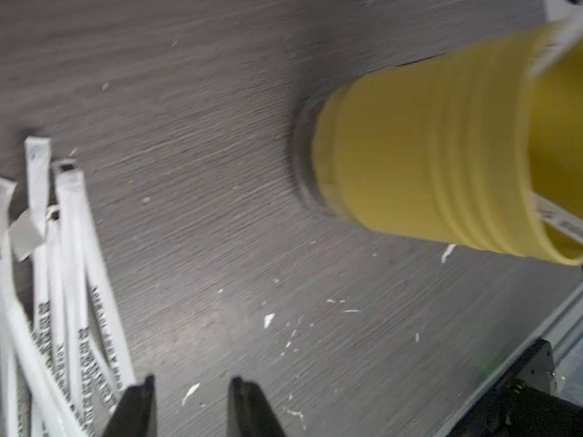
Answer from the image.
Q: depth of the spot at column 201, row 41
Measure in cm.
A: 26.3 centimetres
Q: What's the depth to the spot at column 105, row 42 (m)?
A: 0.218 metres
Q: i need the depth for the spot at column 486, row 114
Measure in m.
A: 0.232 metres
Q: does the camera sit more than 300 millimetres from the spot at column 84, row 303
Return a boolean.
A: False
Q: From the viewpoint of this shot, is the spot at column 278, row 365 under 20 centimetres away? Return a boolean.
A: False
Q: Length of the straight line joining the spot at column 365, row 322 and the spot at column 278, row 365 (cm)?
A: 9.9 centimetres
